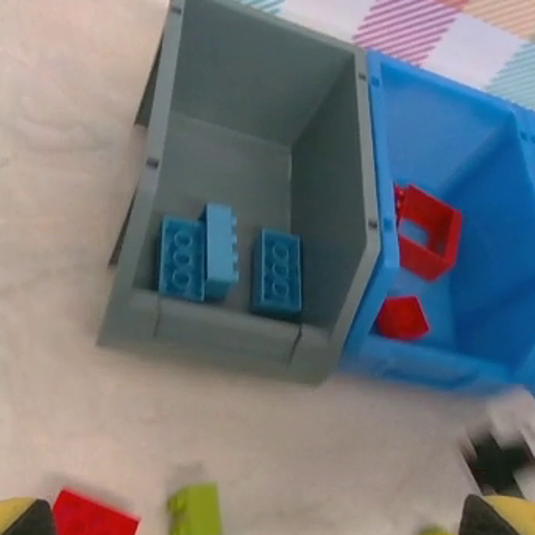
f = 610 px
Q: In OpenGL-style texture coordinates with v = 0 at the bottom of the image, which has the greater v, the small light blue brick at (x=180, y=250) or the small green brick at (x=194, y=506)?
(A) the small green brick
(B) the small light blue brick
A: (B) the small light blue brick
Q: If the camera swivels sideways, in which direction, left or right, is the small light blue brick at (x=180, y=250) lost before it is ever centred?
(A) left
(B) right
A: (B) right
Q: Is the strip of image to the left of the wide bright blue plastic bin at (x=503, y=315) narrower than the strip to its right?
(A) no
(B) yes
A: (A) no
